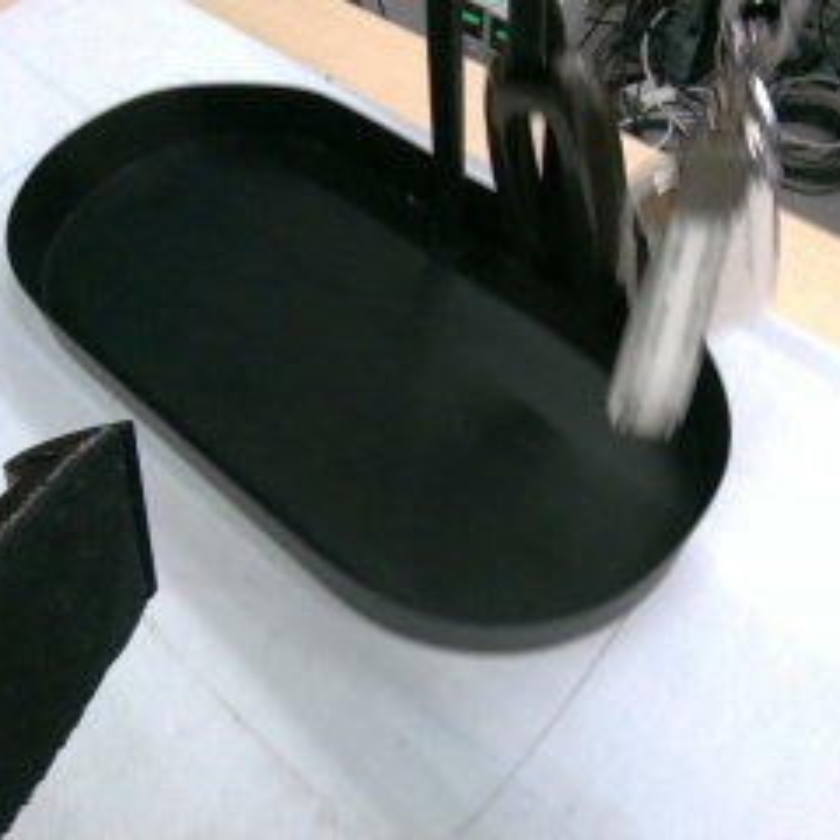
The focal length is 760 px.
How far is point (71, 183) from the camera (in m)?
0.33
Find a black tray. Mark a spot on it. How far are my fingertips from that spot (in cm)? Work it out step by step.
Where the fingertips would meet: pixel (485, 477), depth: about 11.2 cm
Black tray: pixel (372, 365), depth: about 28.7 cm
Ahead = object depth - fingertip depth = 28.7 - 11.2 = 17.5 cm
Right of the fingertips: about -2.8 cm
Down from the fingertips: about -2.9 cm
Straight-line distance = sqrt(ahead^2 + right^2 + down^2) = sqrt(17.5^2 + (-2.8)^2 + (-2.9)^2) = 18.0 cm
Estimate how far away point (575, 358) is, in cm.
28.7
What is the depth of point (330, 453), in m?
0.27
